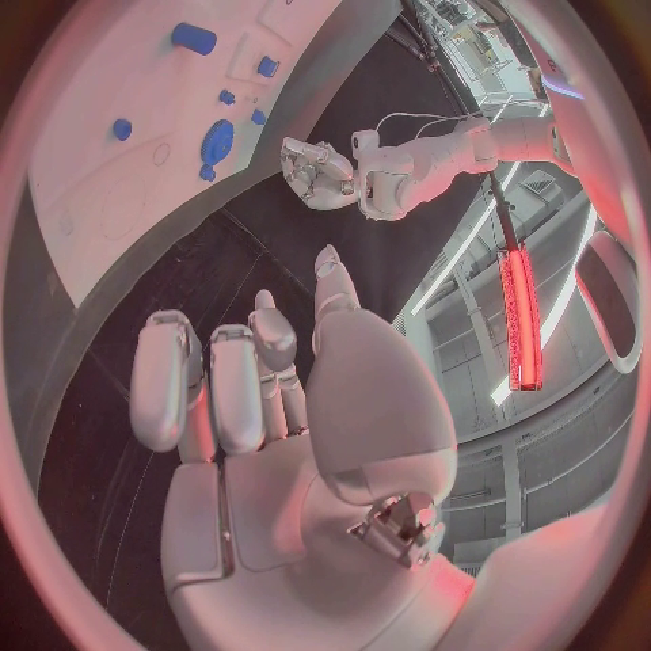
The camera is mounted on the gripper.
Point [395, 300] sits 4 ft from the camera.
Point [463, 393] lies at roughly 7 ft from the camera.
In the comparison between point [459, 322] and point [349, 220], the closer to the camera is point [349, 220].
Comparing point [282, 262] with point [469, 358], the object at greater depth is point [469, 358].
Measured point to point, point [463, 393] and point [459, 322] are 3 ft apart.
Point [395, 300] and point [469, 358] are 7 ft apart.
